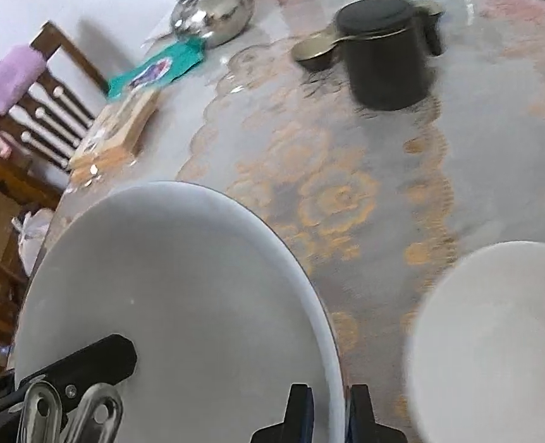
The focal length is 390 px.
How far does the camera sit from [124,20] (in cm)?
95.3

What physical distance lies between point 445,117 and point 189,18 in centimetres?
47.0

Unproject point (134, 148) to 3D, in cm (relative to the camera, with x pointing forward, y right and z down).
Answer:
(53.1, -20.0, -11.1)

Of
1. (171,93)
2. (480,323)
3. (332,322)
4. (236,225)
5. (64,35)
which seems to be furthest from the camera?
(64,35)

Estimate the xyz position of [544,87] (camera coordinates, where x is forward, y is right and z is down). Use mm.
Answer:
(342, 293, -169)

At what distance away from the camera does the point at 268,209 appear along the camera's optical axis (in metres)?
0.376

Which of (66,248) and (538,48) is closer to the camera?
(66,248)

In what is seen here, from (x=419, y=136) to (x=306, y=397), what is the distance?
32.4 cm

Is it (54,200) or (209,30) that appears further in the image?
(54,200)

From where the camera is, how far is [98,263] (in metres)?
0.136

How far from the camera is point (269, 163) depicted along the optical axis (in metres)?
0.413

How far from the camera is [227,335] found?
0.144 m

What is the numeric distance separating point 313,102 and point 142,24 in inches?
31.25

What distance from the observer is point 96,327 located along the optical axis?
0.145 meters

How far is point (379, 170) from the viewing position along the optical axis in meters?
0.353

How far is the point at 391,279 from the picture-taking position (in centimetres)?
28.8
